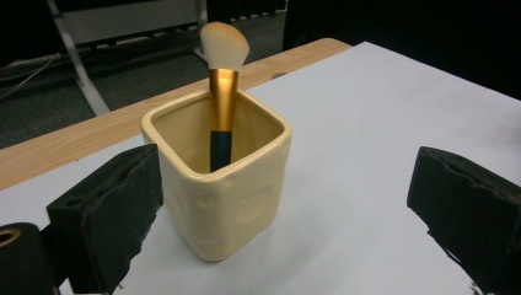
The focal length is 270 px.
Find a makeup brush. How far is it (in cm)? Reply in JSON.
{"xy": [225, 43], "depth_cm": 18.7}
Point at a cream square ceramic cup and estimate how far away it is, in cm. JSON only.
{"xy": [221, 203], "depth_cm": 16.2}
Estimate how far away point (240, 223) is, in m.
0.195
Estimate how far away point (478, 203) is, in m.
0.067
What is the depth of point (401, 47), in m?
1.065
